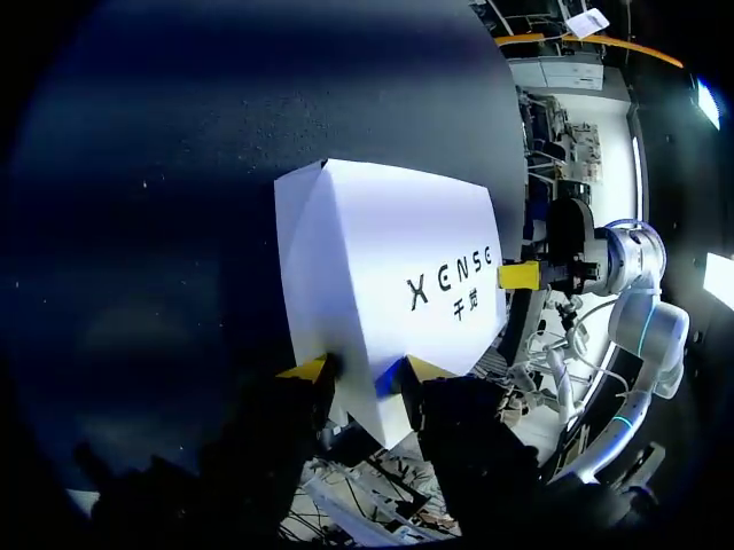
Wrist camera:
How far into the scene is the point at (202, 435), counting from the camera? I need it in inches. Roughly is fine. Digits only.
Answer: 4
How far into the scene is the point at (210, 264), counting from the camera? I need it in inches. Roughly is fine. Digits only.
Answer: 4
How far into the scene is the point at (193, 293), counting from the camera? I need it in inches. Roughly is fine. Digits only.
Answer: 4
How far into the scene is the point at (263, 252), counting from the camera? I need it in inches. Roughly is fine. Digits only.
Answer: 5
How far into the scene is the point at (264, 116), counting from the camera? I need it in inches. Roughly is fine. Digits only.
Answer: 4
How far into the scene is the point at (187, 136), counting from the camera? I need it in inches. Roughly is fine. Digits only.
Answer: 3
